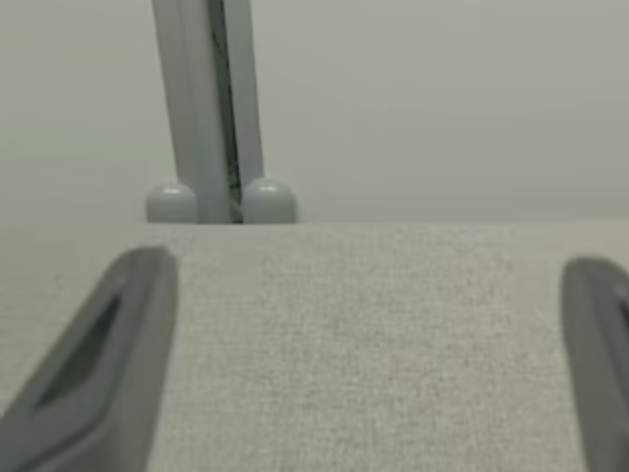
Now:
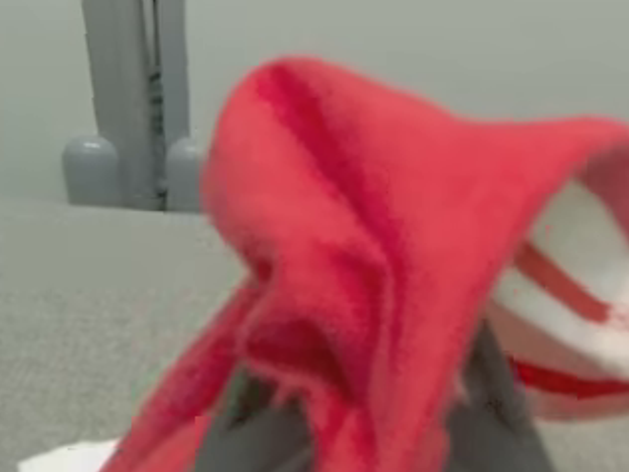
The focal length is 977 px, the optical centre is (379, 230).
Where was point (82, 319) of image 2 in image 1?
[226, 302]
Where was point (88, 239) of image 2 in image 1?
[215, 243]
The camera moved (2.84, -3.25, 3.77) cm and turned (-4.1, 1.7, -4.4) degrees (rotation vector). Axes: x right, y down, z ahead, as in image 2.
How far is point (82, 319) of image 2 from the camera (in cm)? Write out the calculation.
Same point in image 1: (226, 302)
Lens distortion: small
Without the rotation = (226, 302) rotated by (4.1, -1.7, 4.4) degrees = (194, 219)
Parallax in x = 194 - 82 = 112 px
Pixels from centre = 194 - 379 = -185 px
Depth = (focal length * move right - pixels from centre * move ahead) / parallax = (977 * 2.84 - (-185) * 3.77) / 112 = (2774.68 - (-697.45)) / 112 = 3472.13 / 112 = 31.0 cm
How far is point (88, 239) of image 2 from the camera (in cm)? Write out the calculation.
Same point in image 1: (215, 243)
Lens distortion: small
Without the rotation = (215, 243) rotated by (4.1, -1.7, 4.4) degrees = (187, 159)
Parallax in x = 187 - 88 = 99 px
Pixels from centre = 187 - 379 = -192 px
Depth = (focal length * move right - pixels from centre * move ahead) / parallax = (977 * 2.84 - (-192) * 3.77) / 99 = (2774.68 - (-723.84)) / 99 = 3498.52 / 99 = 35.3 cm
